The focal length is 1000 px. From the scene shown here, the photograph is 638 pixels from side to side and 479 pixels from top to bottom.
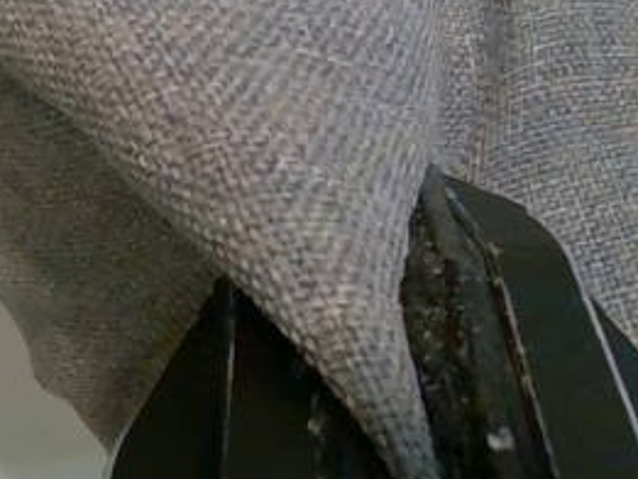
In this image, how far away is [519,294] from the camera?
0.073 meters

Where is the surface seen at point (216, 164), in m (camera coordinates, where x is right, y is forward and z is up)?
(-0.008, 0.073, 0.006)

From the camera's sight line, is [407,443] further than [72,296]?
No

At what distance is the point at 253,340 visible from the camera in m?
0.071

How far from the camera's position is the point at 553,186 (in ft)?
0.362

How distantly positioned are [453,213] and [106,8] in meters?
0.034

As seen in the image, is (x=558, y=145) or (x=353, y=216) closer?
(x=353, y=216)

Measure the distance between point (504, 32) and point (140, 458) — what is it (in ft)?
0.240

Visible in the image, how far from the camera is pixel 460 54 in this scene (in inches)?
4.60

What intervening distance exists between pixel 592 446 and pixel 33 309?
0.308 ft

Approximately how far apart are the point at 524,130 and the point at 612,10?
0.022m

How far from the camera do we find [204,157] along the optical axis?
0.074 m

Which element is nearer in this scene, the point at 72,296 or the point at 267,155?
the point at 267,155

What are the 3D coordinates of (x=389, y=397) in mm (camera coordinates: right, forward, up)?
(5, 67, -10)

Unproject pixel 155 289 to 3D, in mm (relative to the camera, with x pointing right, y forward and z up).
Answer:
(-19, 116, -6)

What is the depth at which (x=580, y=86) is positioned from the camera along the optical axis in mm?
117

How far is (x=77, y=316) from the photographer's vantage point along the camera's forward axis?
5.21 inches

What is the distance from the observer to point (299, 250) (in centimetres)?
7.0

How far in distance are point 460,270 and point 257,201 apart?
1.5cm

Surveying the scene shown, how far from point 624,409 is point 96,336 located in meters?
0.080

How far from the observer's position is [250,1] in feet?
0.276
